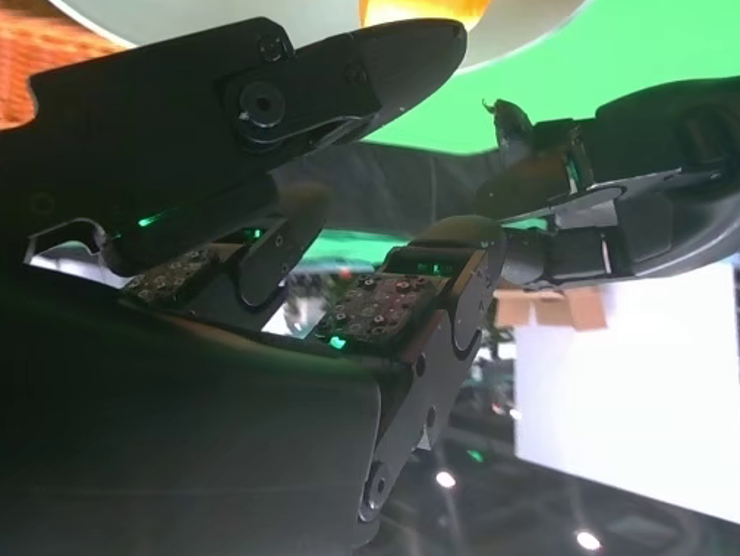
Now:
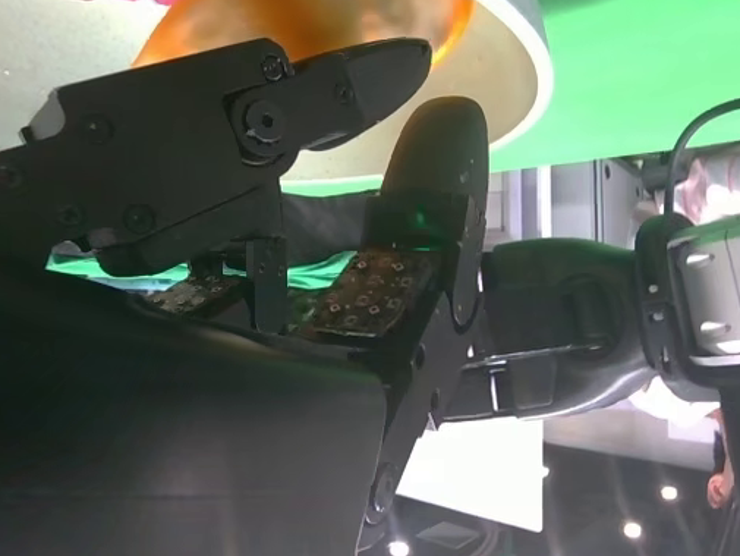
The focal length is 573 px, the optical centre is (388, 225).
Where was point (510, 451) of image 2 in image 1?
[703, 435]
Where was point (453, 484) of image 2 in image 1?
[639, 468]
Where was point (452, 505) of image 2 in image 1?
[639, 490]
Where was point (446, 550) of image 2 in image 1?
[638, 546]
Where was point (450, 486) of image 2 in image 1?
[636, 470]
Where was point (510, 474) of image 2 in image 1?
[705, 460]
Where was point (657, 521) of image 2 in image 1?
out of view
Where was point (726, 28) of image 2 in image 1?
out of view
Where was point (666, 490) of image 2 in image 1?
out of view
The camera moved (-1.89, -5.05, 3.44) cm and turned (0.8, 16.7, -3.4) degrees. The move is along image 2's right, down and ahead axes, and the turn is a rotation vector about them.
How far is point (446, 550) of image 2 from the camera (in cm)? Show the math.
Same point in image 1: (638, 546)
Lens distortion: small
Corrected for the turn = (638, 546) rotated by (-0.8, -16.7, 3.4) degrees = (440, 541)
Parallax in y = 541 - 550 = -9 px, too small to triangulate
Depth by eye ~ 419.6 cm
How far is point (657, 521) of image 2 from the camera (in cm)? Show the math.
Same point in image 1: out of view, so can't triangulate
Depth by eye ~ 365.0 cm
